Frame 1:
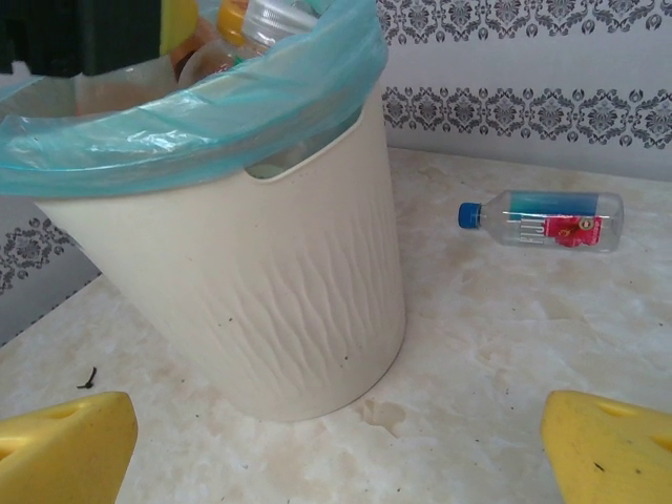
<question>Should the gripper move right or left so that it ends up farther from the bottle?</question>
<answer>Left.</answer>
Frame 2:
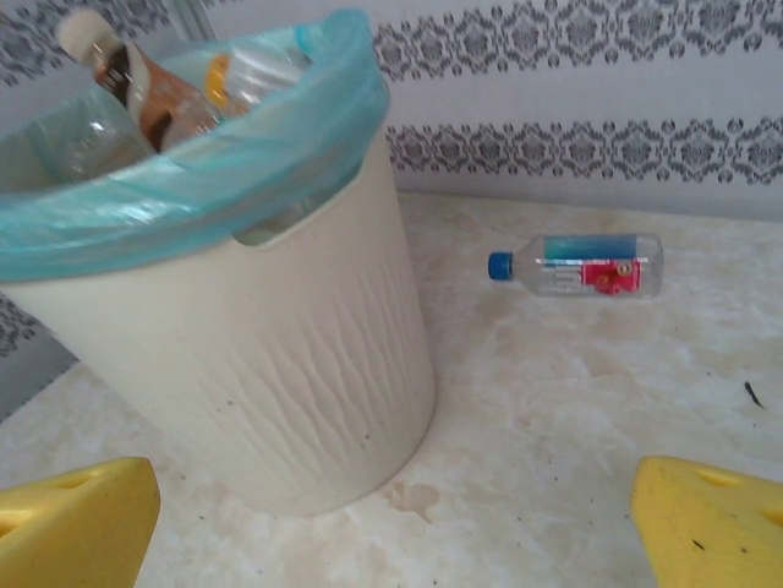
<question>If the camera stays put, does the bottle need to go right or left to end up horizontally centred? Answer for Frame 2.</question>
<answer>Left.</answer>
